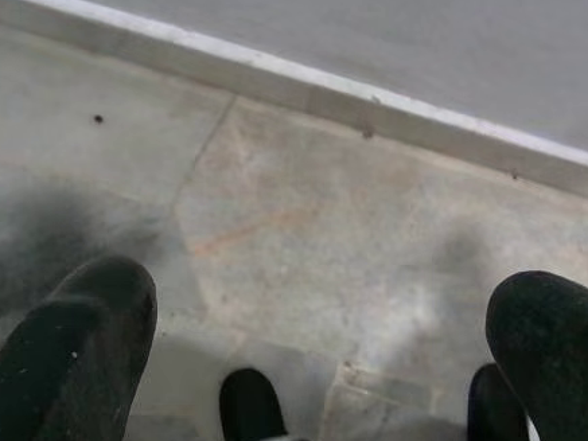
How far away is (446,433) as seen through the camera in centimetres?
65.1

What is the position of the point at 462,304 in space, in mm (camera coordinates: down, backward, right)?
(105, -683, 209)

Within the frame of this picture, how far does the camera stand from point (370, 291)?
678 millimetres

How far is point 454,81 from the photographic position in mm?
572

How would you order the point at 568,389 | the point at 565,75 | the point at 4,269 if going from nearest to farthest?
the point at 568,389, the point at 565,75, the point at 4,269

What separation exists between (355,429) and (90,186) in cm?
43.9

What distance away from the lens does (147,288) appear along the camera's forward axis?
0.324 ft

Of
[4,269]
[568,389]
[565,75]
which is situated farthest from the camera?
[4,269]

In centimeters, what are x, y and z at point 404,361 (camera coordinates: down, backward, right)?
(17.1, -66.5, 13.4)

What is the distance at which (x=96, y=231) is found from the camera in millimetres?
672

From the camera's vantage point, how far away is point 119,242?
2.202 feet

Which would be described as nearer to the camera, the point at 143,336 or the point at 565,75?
the point at 143,336

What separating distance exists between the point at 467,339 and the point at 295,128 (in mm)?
341

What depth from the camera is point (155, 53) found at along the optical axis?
0.676 m

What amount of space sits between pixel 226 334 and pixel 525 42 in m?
0.440

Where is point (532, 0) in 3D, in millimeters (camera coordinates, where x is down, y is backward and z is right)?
(-174, -443, 188)

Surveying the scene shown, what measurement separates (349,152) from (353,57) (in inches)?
5.68

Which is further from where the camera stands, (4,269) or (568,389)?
(4,269)

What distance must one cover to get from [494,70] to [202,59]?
0.328m

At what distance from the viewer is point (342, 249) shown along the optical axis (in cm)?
68.6

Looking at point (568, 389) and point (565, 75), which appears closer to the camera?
point (568, 389)

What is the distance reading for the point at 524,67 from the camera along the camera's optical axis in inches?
20.45

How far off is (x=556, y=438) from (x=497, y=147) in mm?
618
